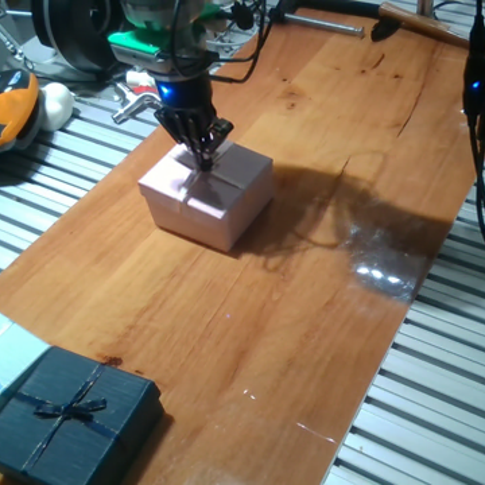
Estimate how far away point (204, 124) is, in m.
0.89
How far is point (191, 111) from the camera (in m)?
0.88
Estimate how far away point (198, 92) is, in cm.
84.6
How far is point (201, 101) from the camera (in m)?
0.86
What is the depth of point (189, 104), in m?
0.85
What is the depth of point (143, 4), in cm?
73.4
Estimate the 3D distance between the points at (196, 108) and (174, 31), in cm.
11.8
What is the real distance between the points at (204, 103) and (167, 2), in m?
0.16
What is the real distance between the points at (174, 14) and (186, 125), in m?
0.19
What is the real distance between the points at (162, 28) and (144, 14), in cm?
2.7
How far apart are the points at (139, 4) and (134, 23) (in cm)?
3.7
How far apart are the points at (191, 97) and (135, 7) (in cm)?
14.1
